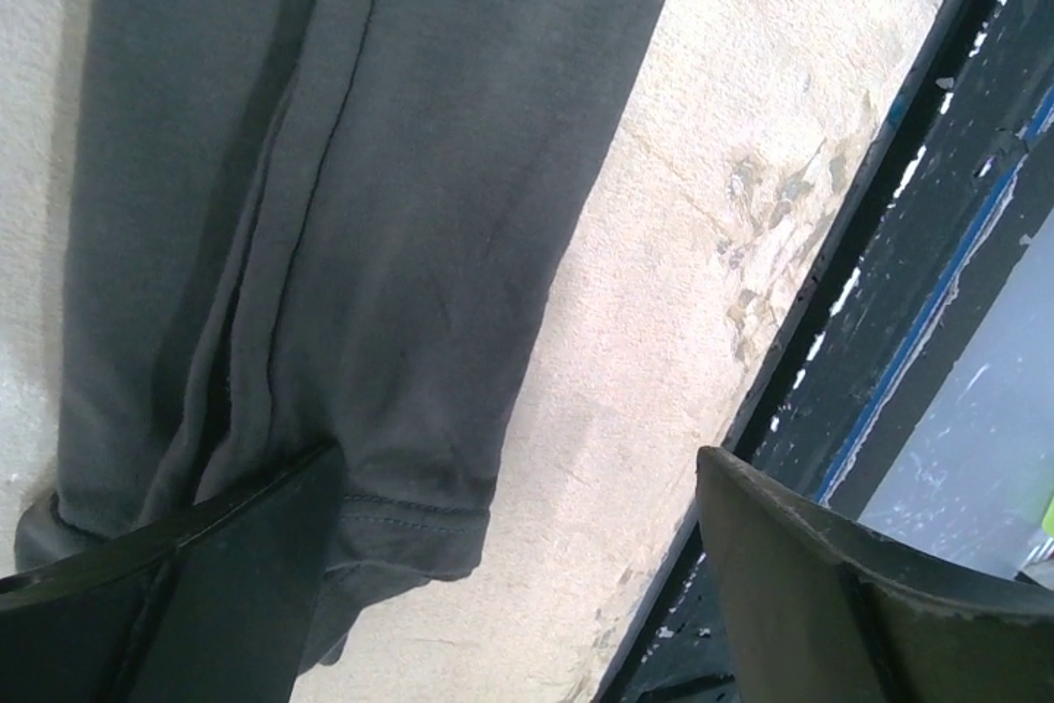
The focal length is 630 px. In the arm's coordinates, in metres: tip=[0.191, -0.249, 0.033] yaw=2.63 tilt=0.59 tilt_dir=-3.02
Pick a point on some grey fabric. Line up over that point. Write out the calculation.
Grey fabric: at (344, 147)
Where the gripper would land: (484, 417)
Error right in the picture ≈ -0.026 m
Error up in the picture ≈ 0.069 m
Picture right, in the arm's axes = (cos(yaw), sin(yaw)) = (cos(2.63), sin(2.63)) = (-0.872, 0.490)
Picture up, in the arm's axes = (-sin(yaw), cos(yaw)) = (-0.490, -0.872)
Move = error right · picture right + error up · picture up = -0.026 · (-0.872, 0.490) + 0.069 · (-0.490, -0.872) = (-0.011, -0.073) m
Target = tip + move = (0.191, -0.249) + (-0.011, -0.073) = (0.180, -0.322) m
Distance to move = √((-0.011)² + (-0.073)²) = 0.074 m
Lined up before the move (within 0.02 m)? 0.074 ≥ 0.02, so no
